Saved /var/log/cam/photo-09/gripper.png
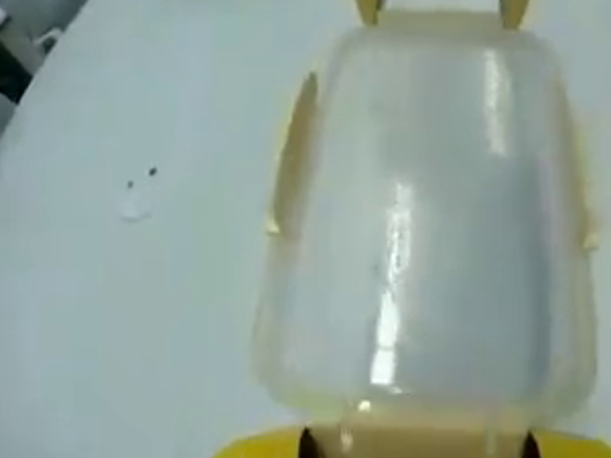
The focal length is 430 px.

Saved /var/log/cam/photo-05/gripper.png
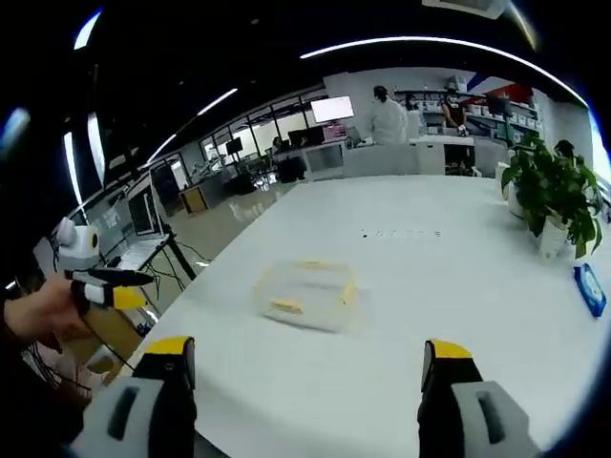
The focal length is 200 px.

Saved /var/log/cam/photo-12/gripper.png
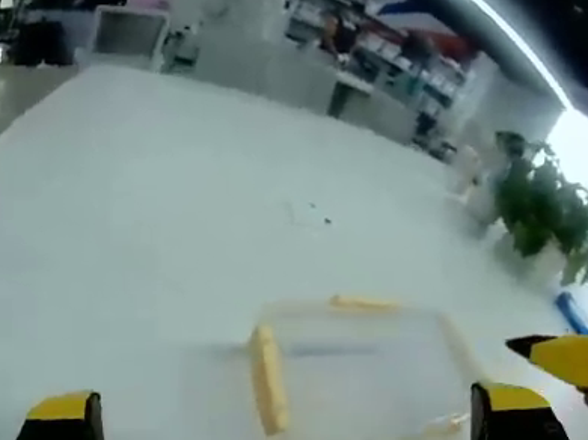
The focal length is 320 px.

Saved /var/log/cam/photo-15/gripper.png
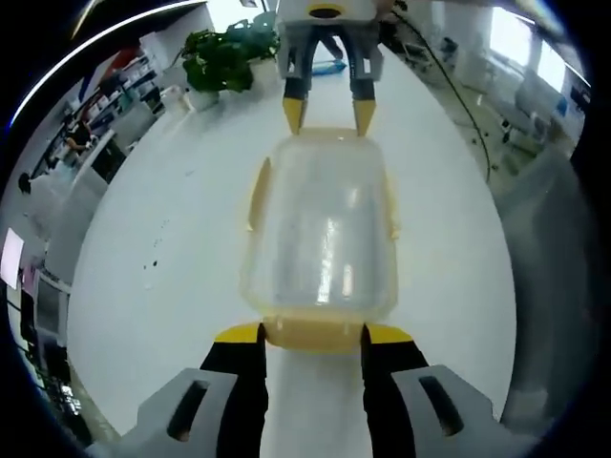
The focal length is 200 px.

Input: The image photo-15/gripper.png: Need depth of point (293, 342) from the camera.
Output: About 11.4 cm from the camera.
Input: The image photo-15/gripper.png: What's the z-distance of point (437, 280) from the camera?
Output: That's 21.1 cm.
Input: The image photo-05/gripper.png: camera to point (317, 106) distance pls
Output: 233.3 cm, roughly.
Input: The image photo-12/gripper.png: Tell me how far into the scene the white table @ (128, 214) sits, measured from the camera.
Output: Close to 30.9 cm.
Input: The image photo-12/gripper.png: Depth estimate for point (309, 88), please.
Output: It's 97.4 cm away.
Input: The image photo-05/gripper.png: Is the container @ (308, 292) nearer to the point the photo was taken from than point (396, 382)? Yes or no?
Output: no
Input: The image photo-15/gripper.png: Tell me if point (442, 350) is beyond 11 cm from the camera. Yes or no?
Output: yes
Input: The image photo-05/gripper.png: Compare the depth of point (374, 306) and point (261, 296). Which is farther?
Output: My answer is point (261, 296).
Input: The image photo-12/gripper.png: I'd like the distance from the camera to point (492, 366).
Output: Roughly 32.7 cm.
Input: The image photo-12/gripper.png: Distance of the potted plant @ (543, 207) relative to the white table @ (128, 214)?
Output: Around 77.0 cm, point to point.
